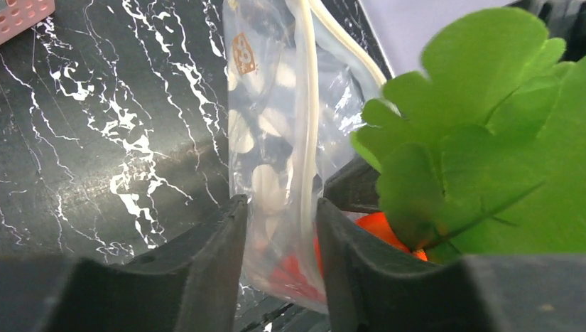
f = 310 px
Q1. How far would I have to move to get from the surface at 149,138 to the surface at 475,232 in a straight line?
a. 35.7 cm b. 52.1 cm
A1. a

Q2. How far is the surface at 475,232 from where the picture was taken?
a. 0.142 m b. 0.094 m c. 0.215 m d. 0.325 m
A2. b

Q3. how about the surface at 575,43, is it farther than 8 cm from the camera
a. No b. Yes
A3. b

